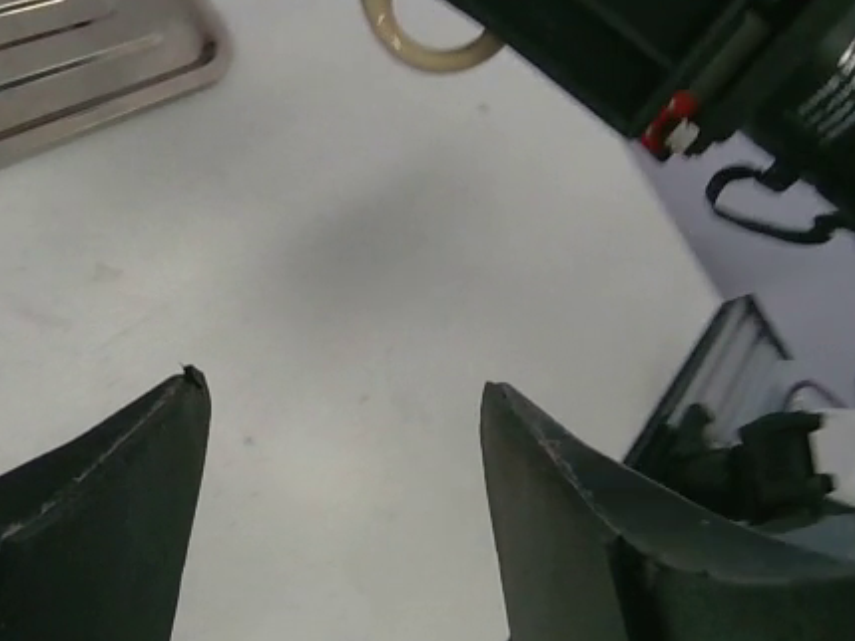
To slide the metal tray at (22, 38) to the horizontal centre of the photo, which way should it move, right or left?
right
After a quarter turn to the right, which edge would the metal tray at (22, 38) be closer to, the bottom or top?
top
